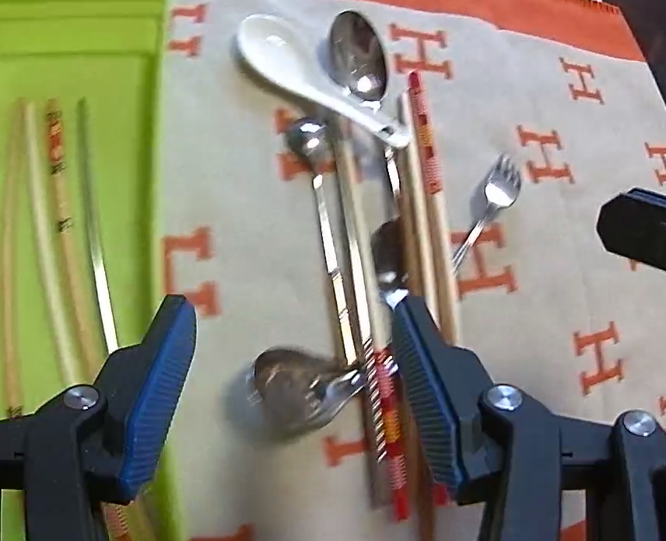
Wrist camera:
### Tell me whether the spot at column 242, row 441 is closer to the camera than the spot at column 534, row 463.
Nope

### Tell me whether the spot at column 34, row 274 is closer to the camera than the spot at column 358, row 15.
Yep

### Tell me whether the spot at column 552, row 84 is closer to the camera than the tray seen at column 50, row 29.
Nope

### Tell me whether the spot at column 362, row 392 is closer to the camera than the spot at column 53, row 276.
Nope

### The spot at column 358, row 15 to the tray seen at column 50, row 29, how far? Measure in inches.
7.1 in

